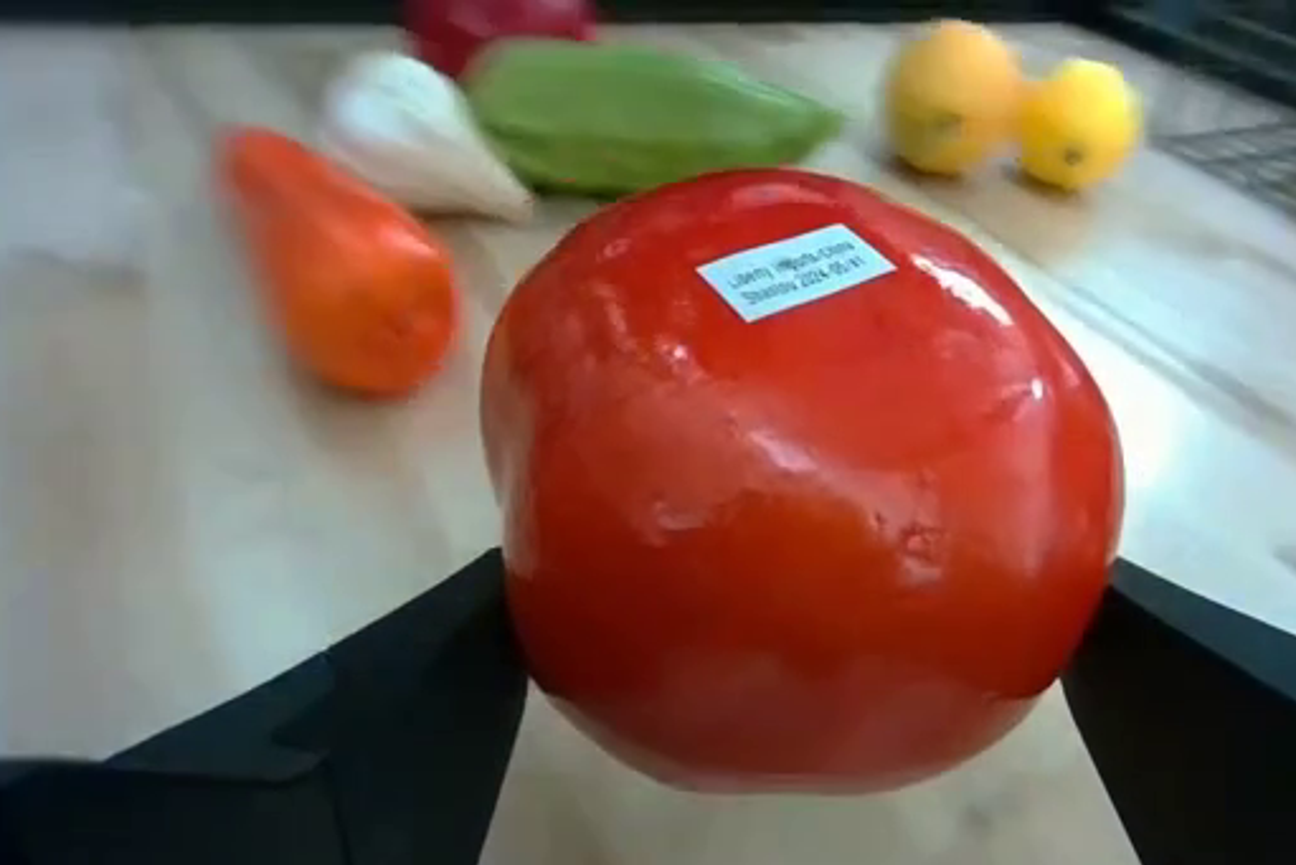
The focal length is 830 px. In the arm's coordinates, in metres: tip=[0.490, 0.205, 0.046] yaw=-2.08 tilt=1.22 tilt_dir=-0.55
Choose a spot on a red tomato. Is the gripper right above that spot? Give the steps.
Red tomato: at (800, 470)
Spot straight below the gripper: (815, 591)
Offset right in the image: about -0.008 m
Offset up in the image: about -0.014 m (measured parallel to the ground, though from here the point appears above the landing spot)
Image right, in the arm's axes = (cos(yaw), sin(yaw)) = (cos(-2.08), sin(-2.08)) = (-0.487, -0.873)
Image up, in the arm's axes = (-sin(yaw), cos(yaw)) = (0.873, -0.487)
Move = offset right * image right + offset up * image up = -0.008 * (-0.487, -0.873) + (-0.014) * (0.873, -0.487) = (-0.008, 0.014) m
New position = tip + move = (0.490, 0.205) + (-0.008, 0.014) = (0.482, 0.219) m
Length of the move = sqrt((-0.008)^2 + 0.014^2) = 0.016 m
Lined up (within 0.02 m)? 0.016 < 0.02, so yes
